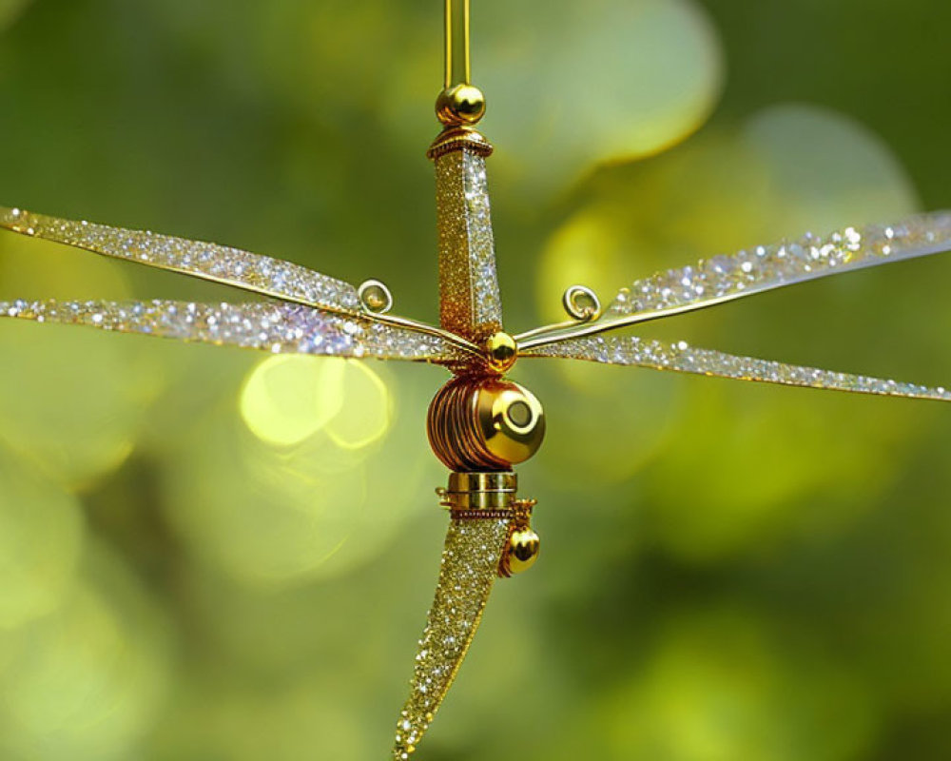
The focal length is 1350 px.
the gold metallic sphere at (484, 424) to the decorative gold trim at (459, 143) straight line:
4 cm
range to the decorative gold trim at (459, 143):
16 cm
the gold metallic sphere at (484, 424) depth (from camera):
16 cm
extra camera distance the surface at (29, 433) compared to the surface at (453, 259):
4 cm
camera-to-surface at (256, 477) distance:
22 cm
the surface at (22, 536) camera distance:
20 cm
